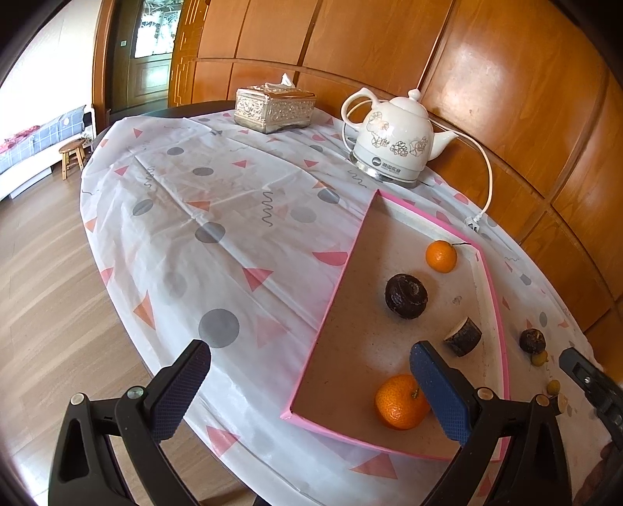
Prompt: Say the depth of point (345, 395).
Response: roughly 5.8 in

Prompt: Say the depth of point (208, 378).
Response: roughly 5.7 in

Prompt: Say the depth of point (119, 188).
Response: roughly 9.2 in

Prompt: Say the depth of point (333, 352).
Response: roughly 6.6 in

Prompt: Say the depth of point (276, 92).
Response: roughly 15.9 in

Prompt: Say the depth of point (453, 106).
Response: roughly 14.3 in

